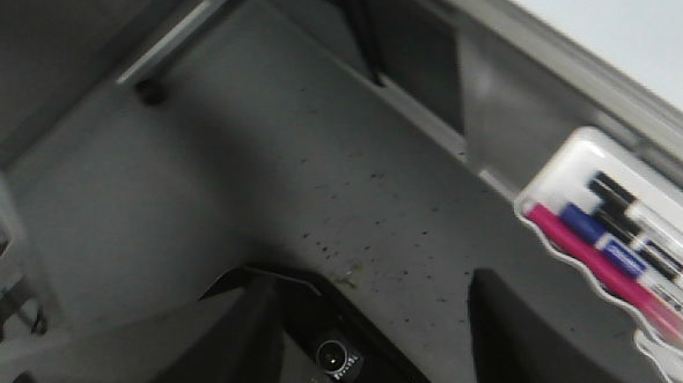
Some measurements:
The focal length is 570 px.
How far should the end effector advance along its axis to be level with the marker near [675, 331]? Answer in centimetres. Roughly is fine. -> approx. 20 centimetres
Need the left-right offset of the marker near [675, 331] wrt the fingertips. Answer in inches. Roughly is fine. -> 8 inches right
